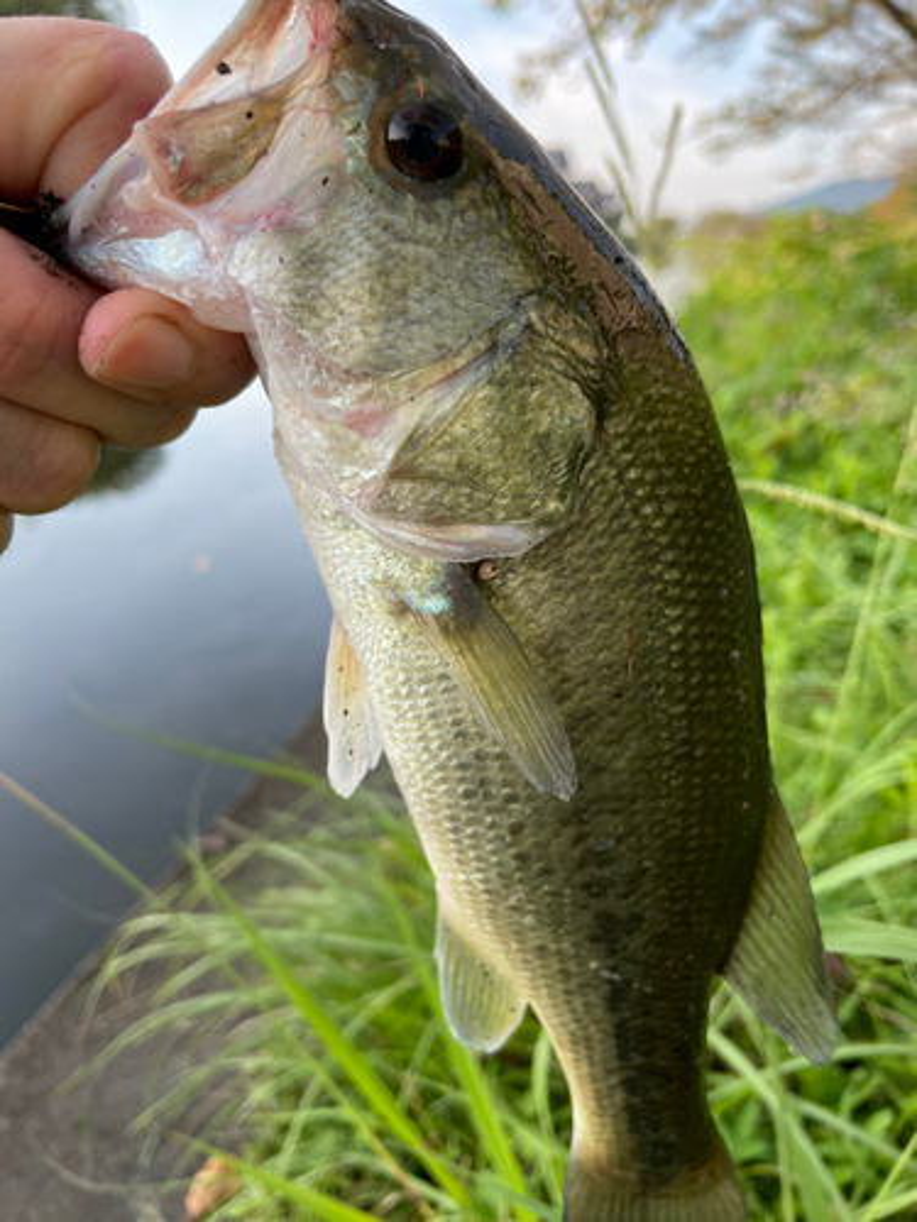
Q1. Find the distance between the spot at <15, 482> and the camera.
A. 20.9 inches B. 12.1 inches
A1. B

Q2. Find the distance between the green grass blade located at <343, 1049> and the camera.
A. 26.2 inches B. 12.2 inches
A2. B

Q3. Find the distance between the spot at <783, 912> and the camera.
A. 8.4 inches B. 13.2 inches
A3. B

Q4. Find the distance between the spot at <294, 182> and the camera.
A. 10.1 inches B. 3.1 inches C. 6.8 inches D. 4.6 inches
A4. A

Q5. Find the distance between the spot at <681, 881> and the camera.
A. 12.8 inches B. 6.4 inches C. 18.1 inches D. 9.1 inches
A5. A

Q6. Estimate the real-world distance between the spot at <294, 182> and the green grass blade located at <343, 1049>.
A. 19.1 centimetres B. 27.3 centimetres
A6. B

